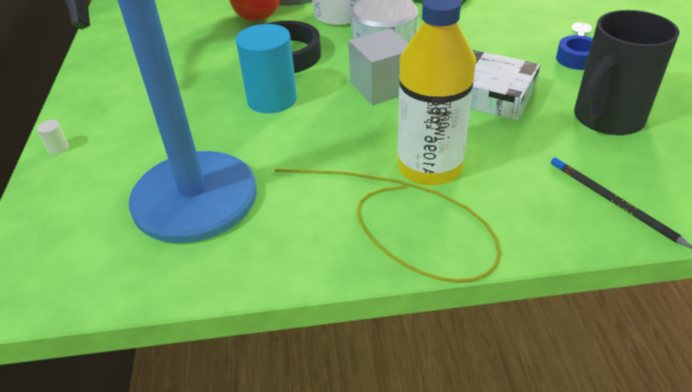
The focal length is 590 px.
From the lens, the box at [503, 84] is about 61.1 cm away.
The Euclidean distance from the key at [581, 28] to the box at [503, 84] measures 20.9 cm.
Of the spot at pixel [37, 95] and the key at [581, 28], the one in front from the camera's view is the key at [581, 28].
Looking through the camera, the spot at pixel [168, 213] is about 51.2 cm away.
